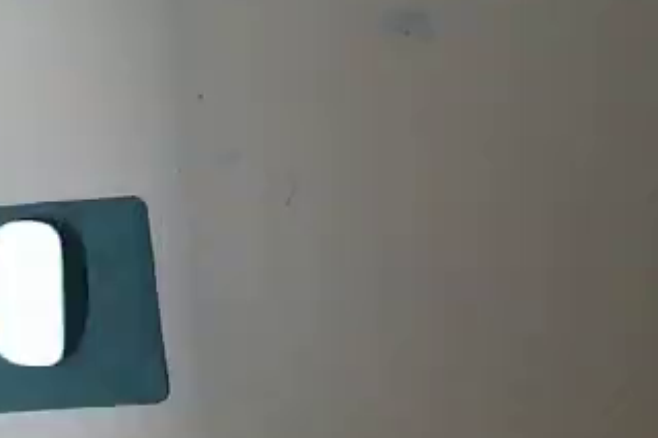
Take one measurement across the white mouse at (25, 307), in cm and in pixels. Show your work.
Physical span ≈ 11.0 cm
Endpoints: (25, 221), (25, 365)
Span in pixels = 365 - 221 = 144 px
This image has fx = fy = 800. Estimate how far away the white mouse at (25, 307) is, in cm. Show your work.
Distance from the camera = focal length * physical span / span in pixels = 800 * 11.0 / 144 = 61.1 cm
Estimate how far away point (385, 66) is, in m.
0.582
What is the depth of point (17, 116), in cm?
59.8
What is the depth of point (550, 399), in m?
0.615
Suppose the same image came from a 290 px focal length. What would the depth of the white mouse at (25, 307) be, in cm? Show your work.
Distance from the camera = focal length * physical span / span in pixels = 290 * 11.0 / 144 = 22.2 cm
